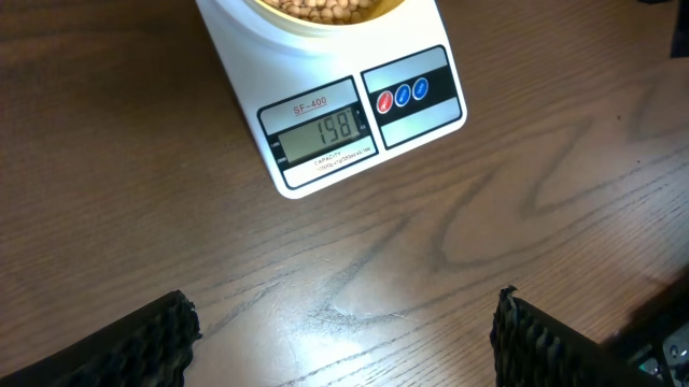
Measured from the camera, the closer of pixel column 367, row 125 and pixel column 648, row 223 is pixel column 367, row 125.
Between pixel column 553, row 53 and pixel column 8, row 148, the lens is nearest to pixel column 8, row 148.
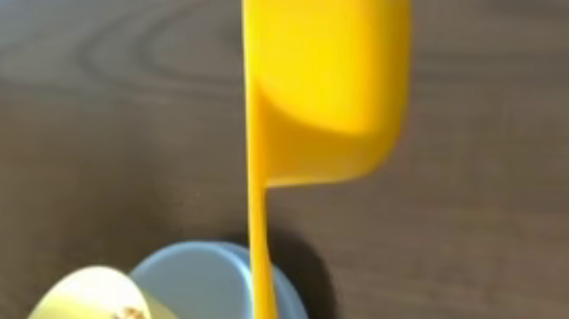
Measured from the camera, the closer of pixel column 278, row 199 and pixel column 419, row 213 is pixel column 419, row 213.
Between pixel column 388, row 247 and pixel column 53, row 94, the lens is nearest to pixel column 388, row 247.
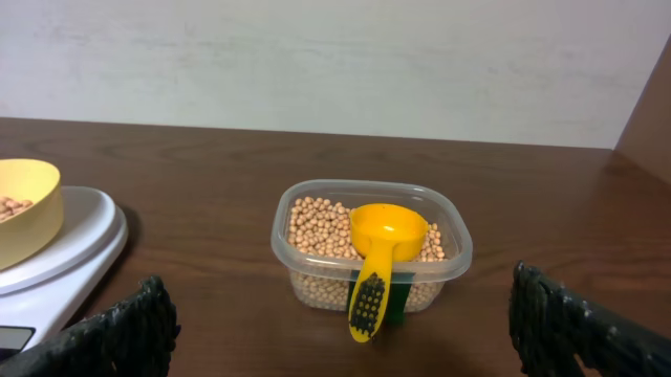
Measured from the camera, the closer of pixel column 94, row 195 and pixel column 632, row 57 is pixel column 94, row 195.
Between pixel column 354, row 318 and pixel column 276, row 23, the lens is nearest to pixel column 354, row 318.
